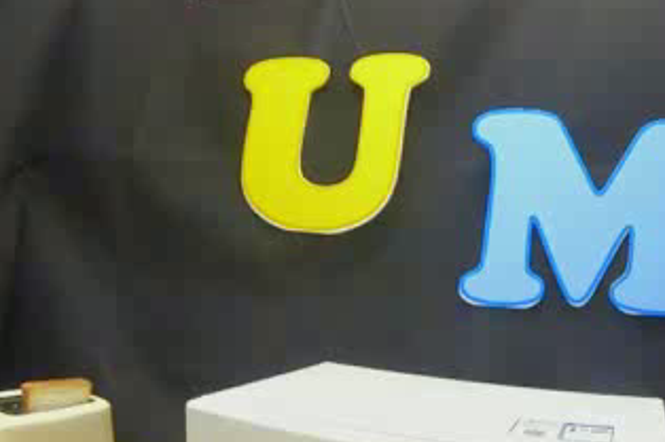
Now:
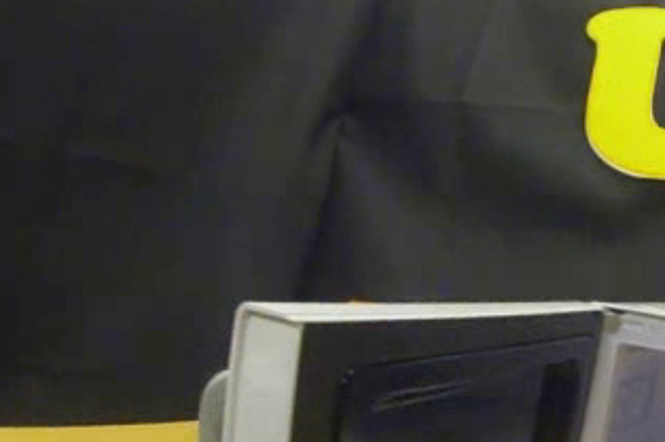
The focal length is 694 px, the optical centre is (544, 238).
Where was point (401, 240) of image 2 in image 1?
[83, 294]
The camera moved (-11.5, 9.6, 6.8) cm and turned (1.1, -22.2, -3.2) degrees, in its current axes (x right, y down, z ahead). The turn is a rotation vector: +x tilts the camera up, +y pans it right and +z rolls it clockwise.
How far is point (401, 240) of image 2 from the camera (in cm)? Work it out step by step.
Same point in image 1: (83, 294)
Lens distortion: too large to triangulate
Depth by eye ~ 114.2 cm
